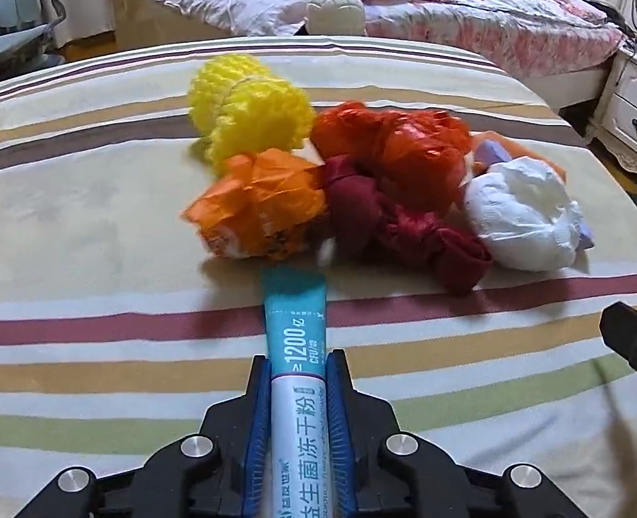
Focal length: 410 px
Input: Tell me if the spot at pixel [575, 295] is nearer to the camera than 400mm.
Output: yes
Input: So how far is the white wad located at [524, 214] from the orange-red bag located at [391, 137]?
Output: 62mm
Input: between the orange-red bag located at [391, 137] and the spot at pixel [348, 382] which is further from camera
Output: the orange-red bag located at [391, 137]
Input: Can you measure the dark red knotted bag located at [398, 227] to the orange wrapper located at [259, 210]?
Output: 52mm
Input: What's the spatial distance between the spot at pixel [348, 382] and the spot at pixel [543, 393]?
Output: 78mm
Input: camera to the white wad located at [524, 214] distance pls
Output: 145mm
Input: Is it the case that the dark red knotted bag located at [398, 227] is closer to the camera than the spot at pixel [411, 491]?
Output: no
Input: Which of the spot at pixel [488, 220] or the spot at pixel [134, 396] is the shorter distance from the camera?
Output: the spot at pixel [134, 396]
